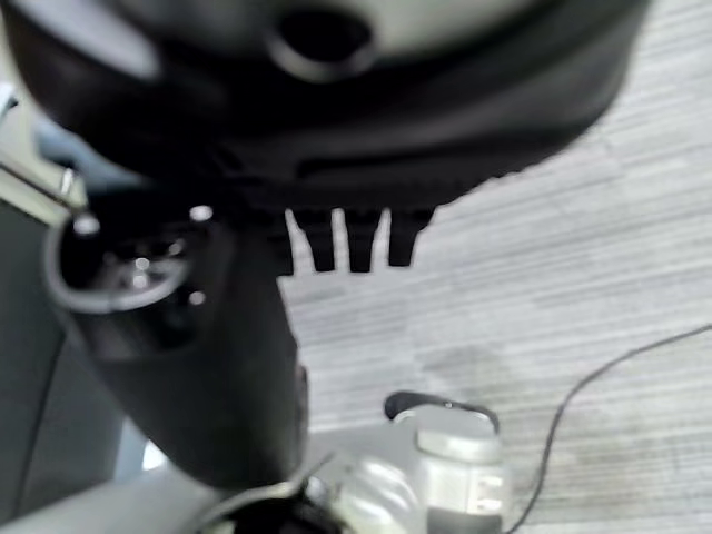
I want to know how far the surface at 582,297 is from the camera.
Answer: Approximately 21.7 in.
I want to know how far the surface at 71,518 is from the camera.
Answer: Approximately 6.2 in.
I want to know how far the surface at 260,305 is from the camera.
Answer: Approximately 3.1 in.
